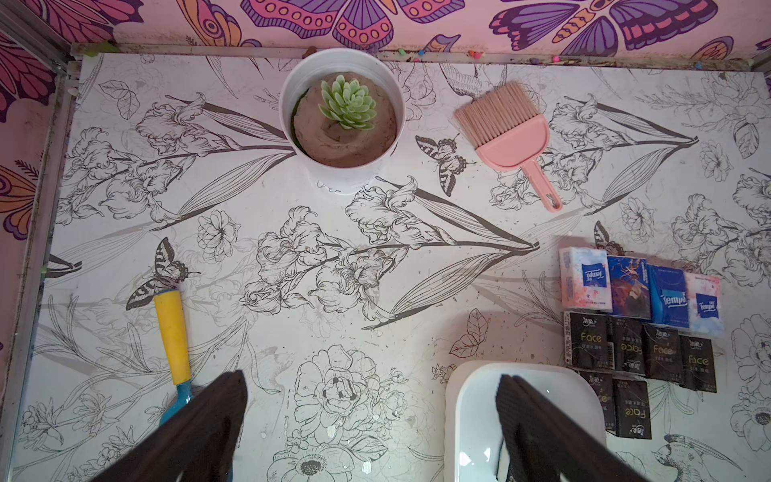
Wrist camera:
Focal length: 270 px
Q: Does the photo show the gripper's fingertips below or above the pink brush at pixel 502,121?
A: below
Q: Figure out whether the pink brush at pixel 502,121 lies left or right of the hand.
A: right
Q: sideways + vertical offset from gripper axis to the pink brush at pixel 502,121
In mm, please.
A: right 192mm; up 49mm
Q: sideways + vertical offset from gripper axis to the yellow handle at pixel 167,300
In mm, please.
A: left 245mm; down 119mm
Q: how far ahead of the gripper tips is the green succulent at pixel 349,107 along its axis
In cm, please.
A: about 23.1cm
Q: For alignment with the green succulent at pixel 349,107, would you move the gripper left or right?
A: left
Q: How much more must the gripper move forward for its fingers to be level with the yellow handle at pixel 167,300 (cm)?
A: about 19.1cm
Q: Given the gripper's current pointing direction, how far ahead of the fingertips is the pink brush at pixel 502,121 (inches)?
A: about 14.8in
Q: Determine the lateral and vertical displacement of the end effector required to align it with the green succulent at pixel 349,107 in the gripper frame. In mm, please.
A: left 26mm; up 73mm
